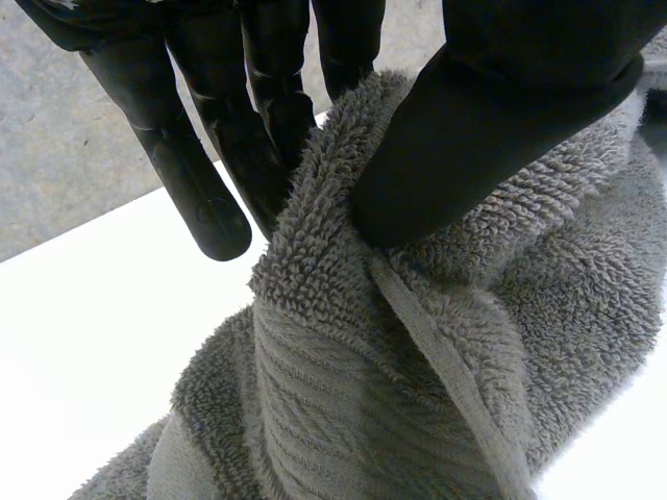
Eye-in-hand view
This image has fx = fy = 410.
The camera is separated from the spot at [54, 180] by 0.57 m.
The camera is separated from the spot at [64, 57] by 0.53 m.
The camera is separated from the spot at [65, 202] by 0.58 m.
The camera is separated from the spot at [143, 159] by 0.61 m.
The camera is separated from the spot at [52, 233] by 0.58 m.
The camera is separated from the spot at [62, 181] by 0.57 m.
